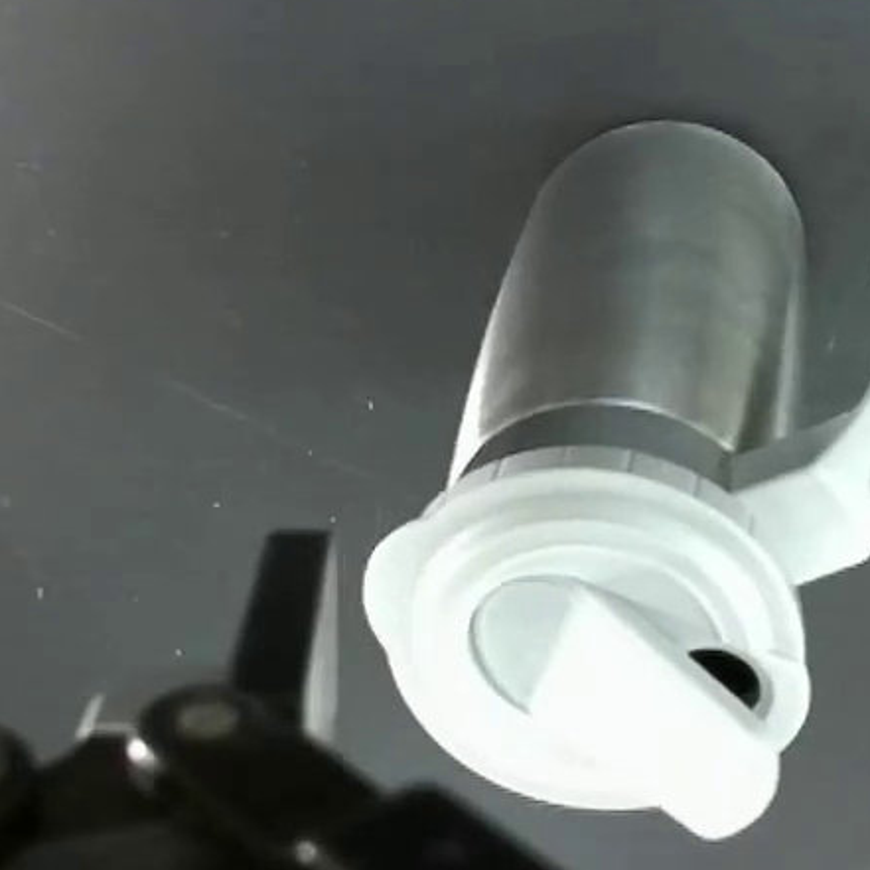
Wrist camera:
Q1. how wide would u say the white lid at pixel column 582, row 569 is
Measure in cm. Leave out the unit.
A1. 9.5

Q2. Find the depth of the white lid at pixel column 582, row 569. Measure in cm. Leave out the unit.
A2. 28.6

